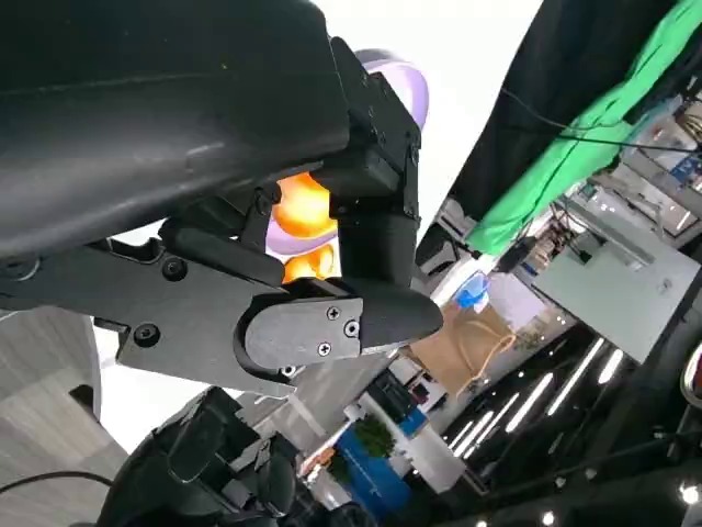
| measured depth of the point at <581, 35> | 0.63 meters |
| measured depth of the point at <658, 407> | 3.81 meters |
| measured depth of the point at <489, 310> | 1.45 meters |
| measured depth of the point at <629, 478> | 3.36 meters |
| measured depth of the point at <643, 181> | 5.56 meters |
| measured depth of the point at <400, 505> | 5.36 meters |
